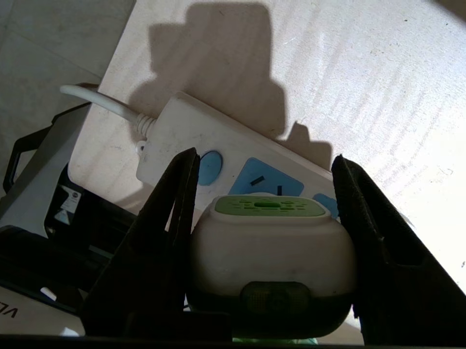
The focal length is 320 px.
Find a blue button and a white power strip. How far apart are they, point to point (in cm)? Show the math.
Blue button: at (211, 163), depth ≈ 17.1 cm
White power strip: at (256, 167), depth ≈ 17.3 cm
Offset across the image ≈ 2.5 cm
Depth offset = 17.3 - 17.1 = 0.2 cm
Straight-line distance = sqrt(offset across the image^2 + depth offset^2) = sqrt(2.5^2 + 0.2^2) = 2.5 cm
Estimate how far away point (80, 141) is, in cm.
20.2
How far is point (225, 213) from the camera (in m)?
0.085
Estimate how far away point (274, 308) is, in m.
0.073
